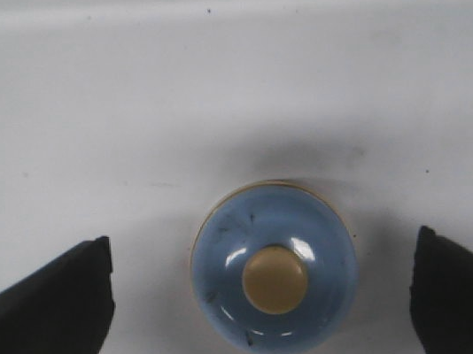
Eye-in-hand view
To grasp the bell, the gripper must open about 2.2 in.
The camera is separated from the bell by 5.3 in.
